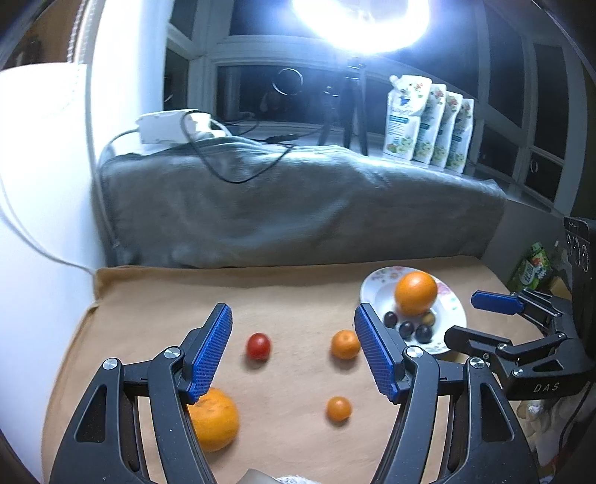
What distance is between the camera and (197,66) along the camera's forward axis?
26.37 inches

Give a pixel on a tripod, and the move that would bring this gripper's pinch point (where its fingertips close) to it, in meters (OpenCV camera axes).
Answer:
(350, 108), offset (0.107, -0.296, 0.234)

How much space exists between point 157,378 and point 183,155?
0.308 metres

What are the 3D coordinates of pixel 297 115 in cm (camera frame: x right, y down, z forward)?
(1.6, -62.1, 95.4)

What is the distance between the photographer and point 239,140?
27.8cm

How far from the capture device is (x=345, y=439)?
16.6cm

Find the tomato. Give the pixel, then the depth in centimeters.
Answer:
[258, 346], 23.9 centimeters

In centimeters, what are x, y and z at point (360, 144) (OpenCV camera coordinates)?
(12.6, -19.4, 38.6)

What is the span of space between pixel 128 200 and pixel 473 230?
2.200 feet

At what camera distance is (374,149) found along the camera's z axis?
0.553 metres

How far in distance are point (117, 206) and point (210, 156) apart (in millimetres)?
181

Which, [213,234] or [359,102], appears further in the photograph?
[359,102]

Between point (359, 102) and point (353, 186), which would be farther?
point (359, 102)

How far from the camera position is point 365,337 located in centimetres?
9.4

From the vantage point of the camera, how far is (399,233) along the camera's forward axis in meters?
0.370

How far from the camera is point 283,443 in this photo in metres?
0.162

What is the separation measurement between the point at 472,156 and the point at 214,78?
1.524 m

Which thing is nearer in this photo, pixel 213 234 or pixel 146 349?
pixel 146 349

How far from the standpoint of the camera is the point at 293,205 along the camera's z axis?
0.316 m
